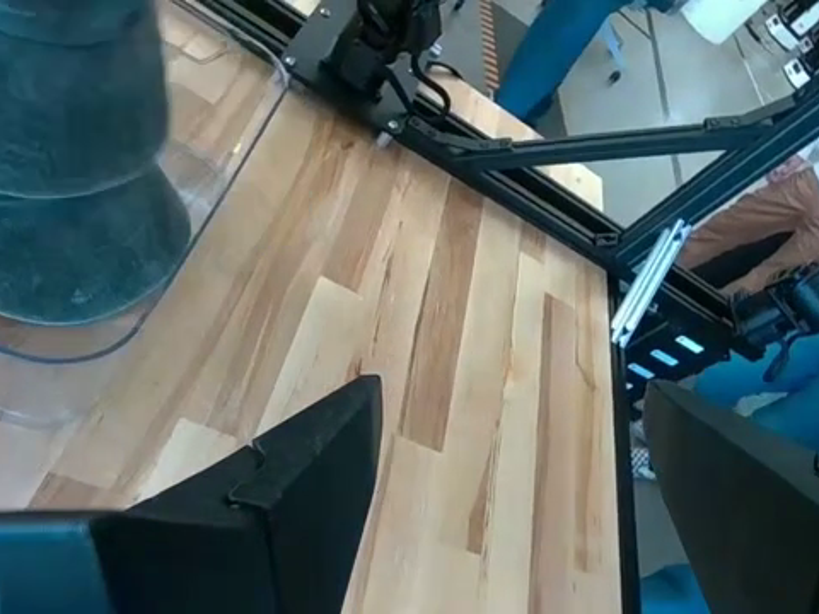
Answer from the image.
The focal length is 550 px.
With respect to the gripper, is the hat near (57, 261) located on the left or on the right?

left

What distance along the pointing axis separates the jaws from the hat near (57, 261)?

around 6.9in

